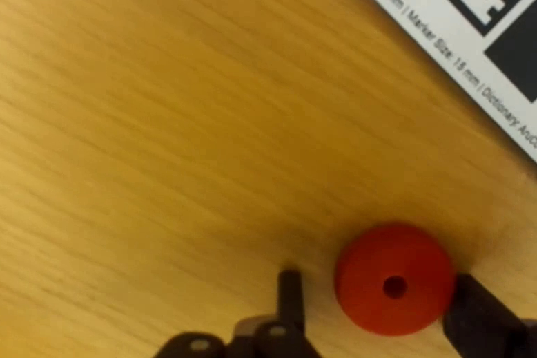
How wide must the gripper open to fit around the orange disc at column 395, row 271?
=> 3.5 cm
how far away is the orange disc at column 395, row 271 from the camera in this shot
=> 15.2 cm
